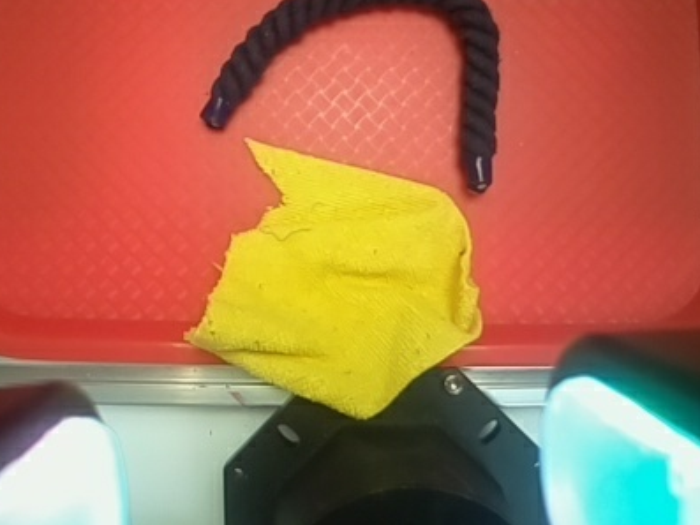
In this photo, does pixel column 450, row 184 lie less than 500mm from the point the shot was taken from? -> Yes
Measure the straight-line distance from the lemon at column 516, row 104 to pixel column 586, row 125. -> Not in frame
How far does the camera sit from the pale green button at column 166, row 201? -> No pale green button in view
